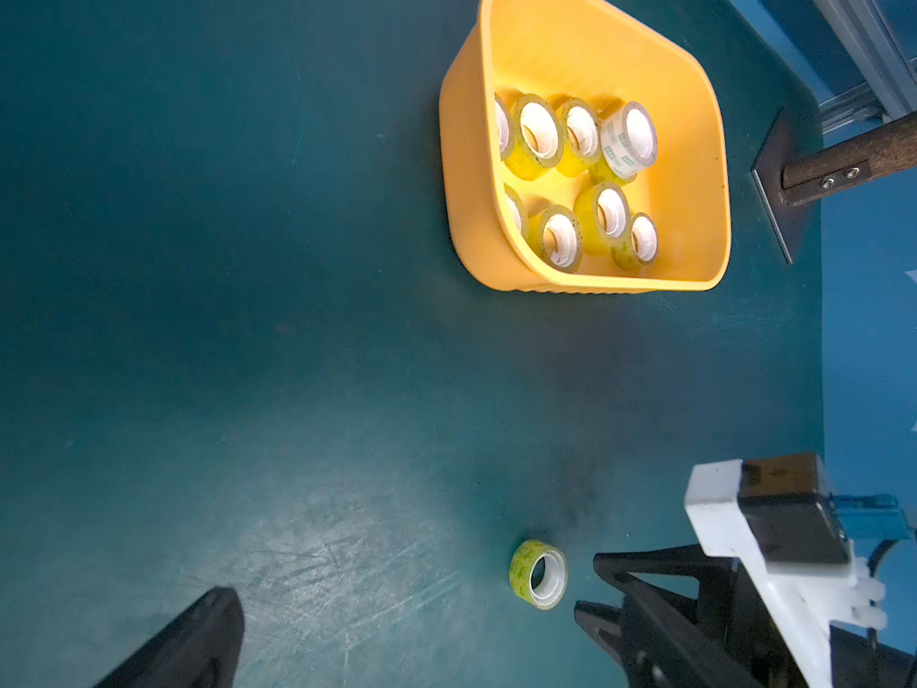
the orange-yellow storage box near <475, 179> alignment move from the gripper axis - Right by 0.02 metres and up by 0.08 metres
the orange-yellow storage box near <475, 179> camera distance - 0.20 metres
